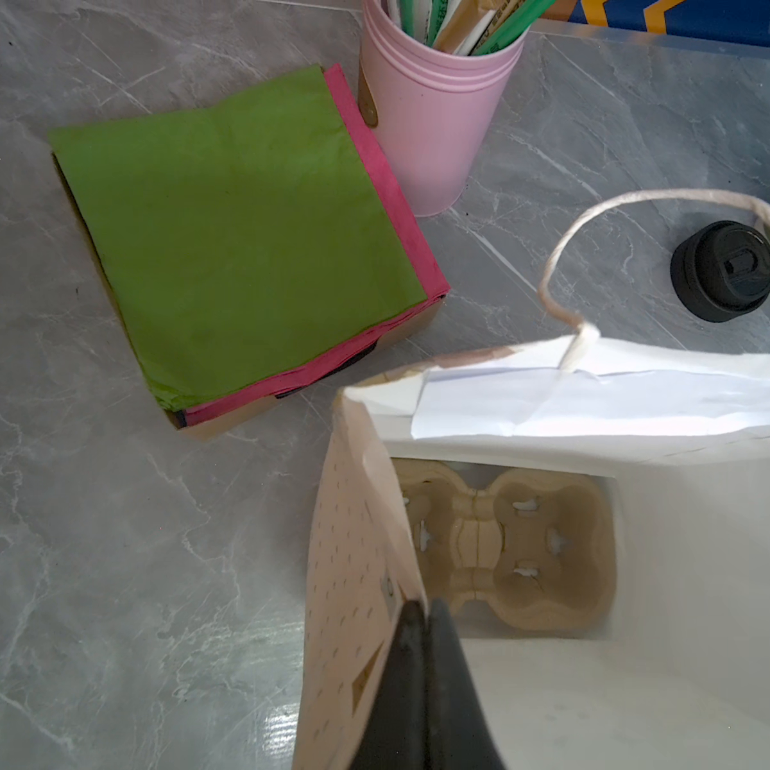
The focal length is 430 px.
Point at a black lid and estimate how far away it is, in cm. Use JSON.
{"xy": [725, 258], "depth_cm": 40.5}
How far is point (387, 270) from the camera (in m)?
0.324
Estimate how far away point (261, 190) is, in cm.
32.6
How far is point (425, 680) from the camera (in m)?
0.070
